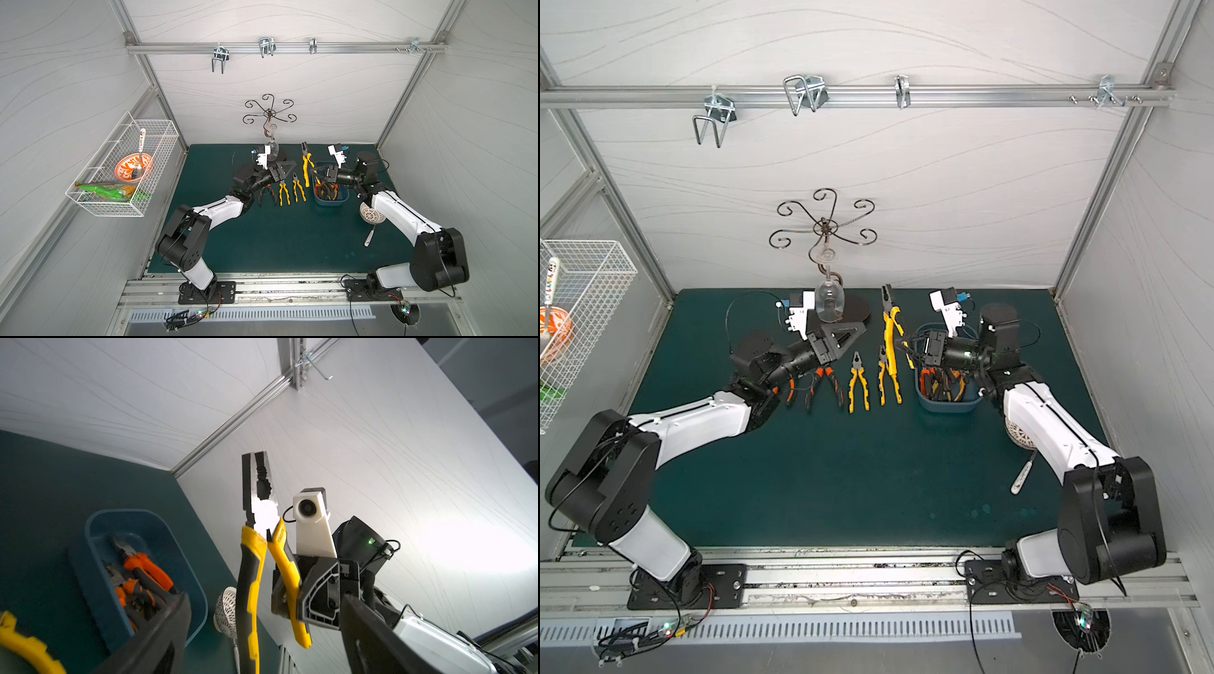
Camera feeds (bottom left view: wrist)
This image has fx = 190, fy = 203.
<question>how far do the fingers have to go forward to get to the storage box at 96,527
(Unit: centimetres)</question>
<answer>19.8 centimetres</answer>
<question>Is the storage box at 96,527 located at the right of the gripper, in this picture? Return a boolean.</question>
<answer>false</answer>
